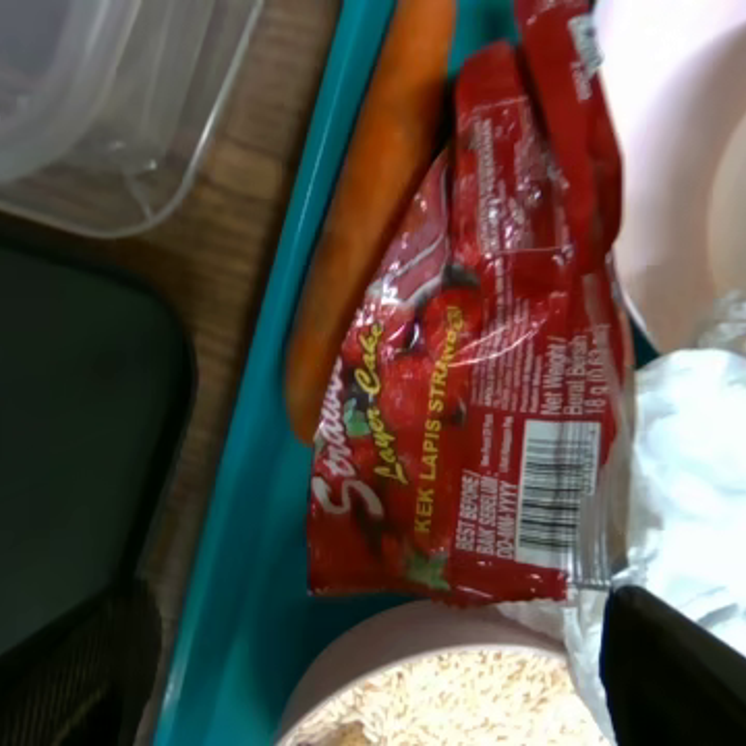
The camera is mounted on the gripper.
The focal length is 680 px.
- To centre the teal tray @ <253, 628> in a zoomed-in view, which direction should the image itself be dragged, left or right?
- right
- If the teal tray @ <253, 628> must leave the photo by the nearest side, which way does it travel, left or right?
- left
